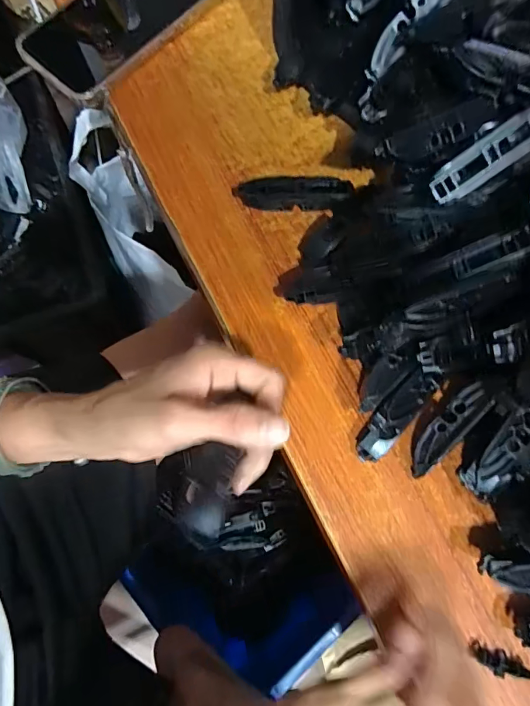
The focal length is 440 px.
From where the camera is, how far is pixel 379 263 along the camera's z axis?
0.293 meters

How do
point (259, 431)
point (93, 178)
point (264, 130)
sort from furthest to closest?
point (93, 178) > point (264, 130) > point (259, 431)

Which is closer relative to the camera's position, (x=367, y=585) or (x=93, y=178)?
(x=367, y=585)

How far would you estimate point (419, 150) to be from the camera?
278 mm

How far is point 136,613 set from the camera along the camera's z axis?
780 millimetres

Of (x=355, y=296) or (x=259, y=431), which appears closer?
(x=259, y=431)

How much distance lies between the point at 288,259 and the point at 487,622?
0.876 feet

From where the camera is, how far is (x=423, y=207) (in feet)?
0.961

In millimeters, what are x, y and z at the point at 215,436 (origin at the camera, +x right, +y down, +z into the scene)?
(-24, 40, 209)

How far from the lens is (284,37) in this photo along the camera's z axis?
1.135 feet

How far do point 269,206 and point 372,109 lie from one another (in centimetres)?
9.0

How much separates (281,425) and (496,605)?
0.187 meters

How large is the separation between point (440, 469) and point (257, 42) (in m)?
0.365

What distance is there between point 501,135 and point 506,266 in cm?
7.7

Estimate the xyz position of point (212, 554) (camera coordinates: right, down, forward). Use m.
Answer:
(-0.077, 0.295, 0.625)

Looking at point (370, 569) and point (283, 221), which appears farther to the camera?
point (283, 221)

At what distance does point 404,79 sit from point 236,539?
22.99 inches

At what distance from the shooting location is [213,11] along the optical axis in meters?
0.393

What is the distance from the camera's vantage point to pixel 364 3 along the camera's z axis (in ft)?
1.018

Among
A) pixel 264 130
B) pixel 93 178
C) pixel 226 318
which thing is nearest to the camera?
pixel 226 318

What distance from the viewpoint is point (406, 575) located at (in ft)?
0.862

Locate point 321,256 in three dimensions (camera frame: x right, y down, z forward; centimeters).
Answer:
(3.9, -6.6, 31.6)

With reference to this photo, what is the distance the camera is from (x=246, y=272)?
32.4cm
